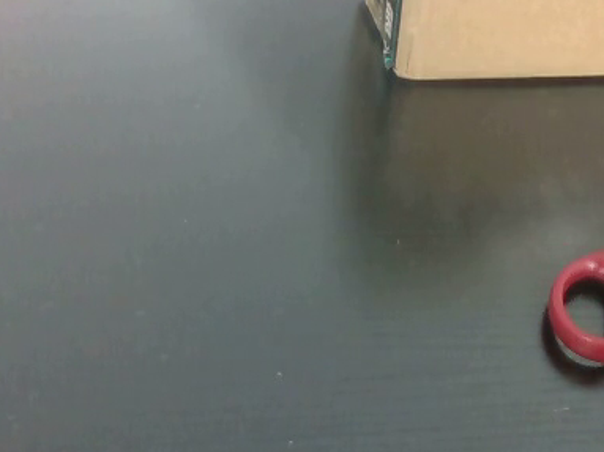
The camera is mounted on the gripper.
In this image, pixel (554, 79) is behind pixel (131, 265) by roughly 0.142 m.
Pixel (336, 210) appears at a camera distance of 0.387 m.
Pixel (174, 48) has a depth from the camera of 0.491 m.
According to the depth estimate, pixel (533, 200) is 0.402 m from the camera.
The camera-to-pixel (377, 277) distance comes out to 0.354 m.
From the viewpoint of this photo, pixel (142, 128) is 0.427 m away.
